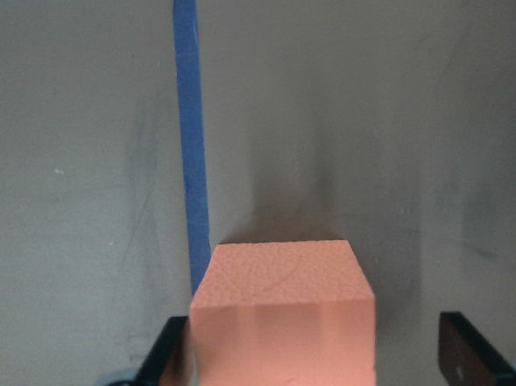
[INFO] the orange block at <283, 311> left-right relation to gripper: Left.
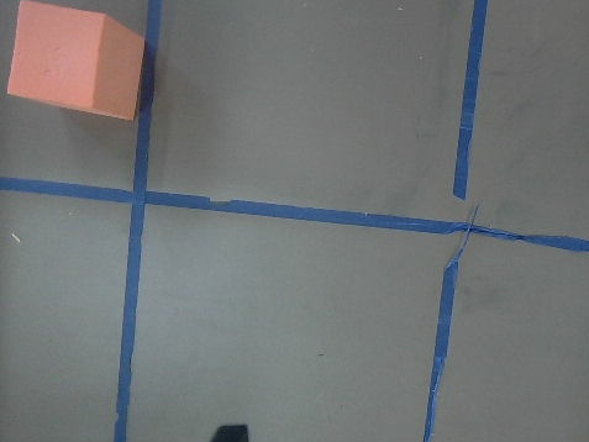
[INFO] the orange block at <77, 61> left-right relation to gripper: Left.
